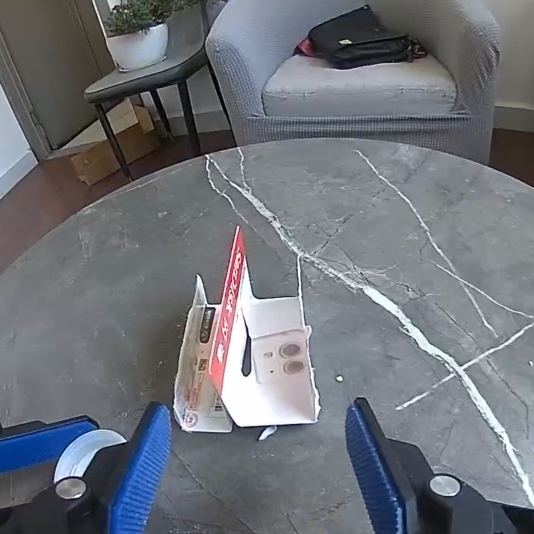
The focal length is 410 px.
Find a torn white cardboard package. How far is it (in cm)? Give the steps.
Pixel: (244, 369)
Endpoints: (183, 334), (304, 322)
Span in the image = √((304 - 183)² + (334 - 322)²) = 122 px
True span ≈ 5.9 cm
Depth = focal length × true span / span in the image = 410 × 5.9 / 122 = 19.8 cm
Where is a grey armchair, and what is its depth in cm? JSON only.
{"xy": [438, 103], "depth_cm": 81.9}
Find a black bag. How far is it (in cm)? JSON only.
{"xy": [352, 39], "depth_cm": 96.3}
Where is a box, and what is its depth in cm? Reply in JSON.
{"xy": [91, 157], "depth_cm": 171.9}
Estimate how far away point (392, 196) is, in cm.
25.8
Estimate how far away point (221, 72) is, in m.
0.884
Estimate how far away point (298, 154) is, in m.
0.320
